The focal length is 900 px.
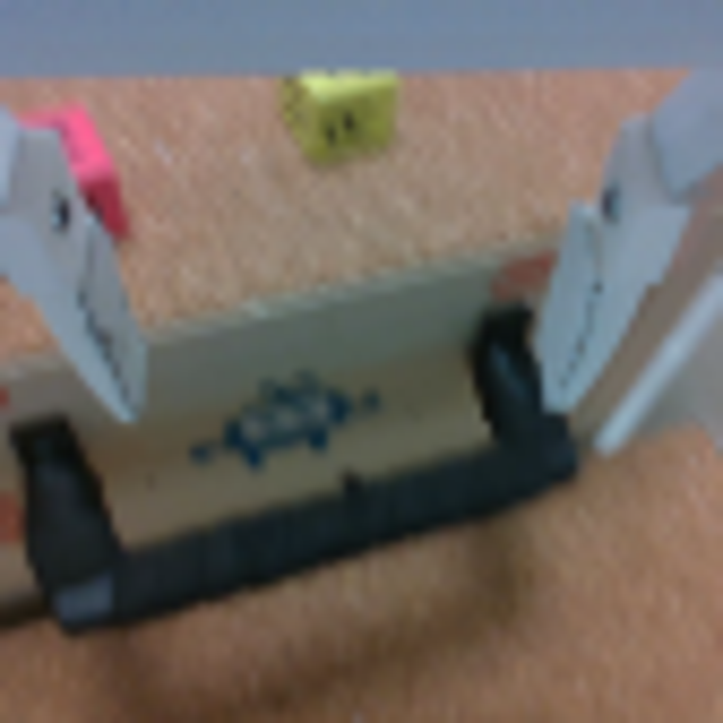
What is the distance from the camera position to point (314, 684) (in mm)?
474

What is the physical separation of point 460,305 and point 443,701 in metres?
0.23

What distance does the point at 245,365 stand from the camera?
35.6cm

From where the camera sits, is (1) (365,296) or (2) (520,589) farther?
(2) (520,589)

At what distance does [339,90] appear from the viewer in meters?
0.33

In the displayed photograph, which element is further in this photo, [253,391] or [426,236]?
[253,391]

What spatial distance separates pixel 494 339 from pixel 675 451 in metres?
0.23

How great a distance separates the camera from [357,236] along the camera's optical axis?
34.0 centimetres

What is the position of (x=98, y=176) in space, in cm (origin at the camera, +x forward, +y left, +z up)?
(30.2, 9.0, 6.2)

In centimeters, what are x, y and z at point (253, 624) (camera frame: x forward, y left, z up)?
(48.7, 6.2, -14.1)

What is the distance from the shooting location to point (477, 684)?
48.1 centimetres

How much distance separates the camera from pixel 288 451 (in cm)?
44.2

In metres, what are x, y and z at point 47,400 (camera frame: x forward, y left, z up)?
(0.329, 0.117, -0.014)

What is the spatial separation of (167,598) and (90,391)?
0.08 metres

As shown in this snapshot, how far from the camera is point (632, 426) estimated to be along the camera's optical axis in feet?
1.97

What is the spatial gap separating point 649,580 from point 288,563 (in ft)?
0.86

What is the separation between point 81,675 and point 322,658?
4.84 inches

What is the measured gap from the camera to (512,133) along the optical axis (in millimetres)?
374

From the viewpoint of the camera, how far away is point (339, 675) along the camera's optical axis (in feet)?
1.57

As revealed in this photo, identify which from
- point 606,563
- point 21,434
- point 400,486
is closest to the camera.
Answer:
point 21,434

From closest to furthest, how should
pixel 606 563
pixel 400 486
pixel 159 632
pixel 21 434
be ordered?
pixel 21 434
pixel 400 486
pixel 159 632
pixel 606 563

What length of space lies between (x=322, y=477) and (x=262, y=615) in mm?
82

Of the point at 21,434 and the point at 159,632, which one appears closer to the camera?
the point at 21,434
